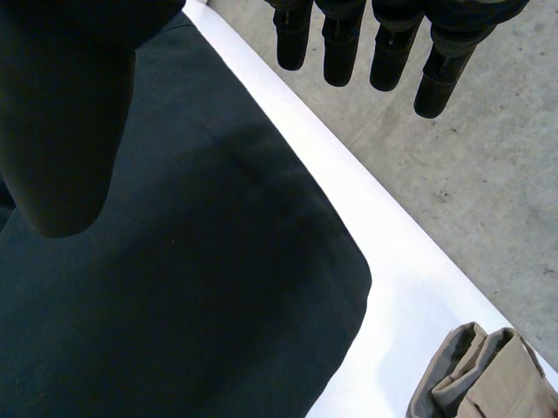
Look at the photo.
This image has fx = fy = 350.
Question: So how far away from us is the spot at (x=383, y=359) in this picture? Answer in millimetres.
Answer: 340

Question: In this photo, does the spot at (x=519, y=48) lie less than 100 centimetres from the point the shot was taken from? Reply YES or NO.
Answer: YES

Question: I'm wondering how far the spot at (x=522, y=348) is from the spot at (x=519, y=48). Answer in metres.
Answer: 0.465

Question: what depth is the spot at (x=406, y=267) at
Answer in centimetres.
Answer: 51.3

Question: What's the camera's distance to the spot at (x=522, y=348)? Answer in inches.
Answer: 13.9

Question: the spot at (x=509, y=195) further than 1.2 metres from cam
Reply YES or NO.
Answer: NO

